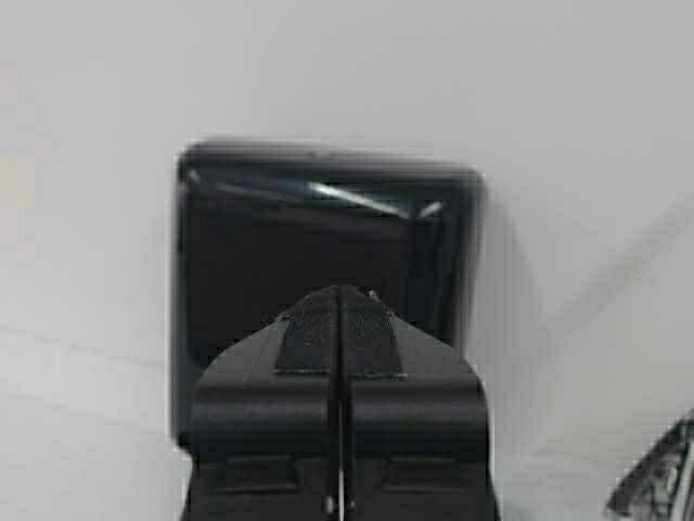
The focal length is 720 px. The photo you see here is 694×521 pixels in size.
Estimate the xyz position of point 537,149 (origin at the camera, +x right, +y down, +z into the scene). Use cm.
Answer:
(19.5, -14.0, 74.8)

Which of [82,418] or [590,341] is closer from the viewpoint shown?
[590,341]

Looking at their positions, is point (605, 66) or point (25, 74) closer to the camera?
point (605, 66)

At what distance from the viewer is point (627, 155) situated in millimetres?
722

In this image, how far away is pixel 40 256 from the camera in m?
0.991

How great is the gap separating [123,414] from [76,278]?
19.8 centimetres

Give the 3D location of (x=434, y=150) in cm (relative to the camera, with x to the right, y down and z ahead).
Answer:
(9.2, -14.5, 78.2)

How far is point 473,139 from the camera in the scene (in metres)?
0.766

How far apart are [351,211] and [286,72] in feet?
0.780

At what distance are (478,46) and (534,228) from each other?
198 mm

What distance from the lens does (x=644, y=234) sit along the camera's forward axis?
2.411 ft

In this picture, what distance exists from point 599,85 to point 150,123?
51.9 cm

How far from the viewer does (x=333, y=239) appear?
26.48 inches

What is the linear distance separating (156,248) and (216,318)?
235 millimetres

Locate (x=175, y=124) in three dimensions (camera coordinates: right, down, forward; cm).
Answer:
(-21.1, -19.4, 87.3)

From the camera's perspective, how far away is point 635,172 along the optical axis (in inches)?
28.48

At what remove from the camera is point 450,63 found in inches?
29.68

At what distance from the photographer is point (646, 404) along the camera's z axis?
2.543 ft

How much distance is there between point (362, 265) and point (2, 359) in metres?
0.668

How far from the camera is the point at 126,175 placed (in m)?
0.913
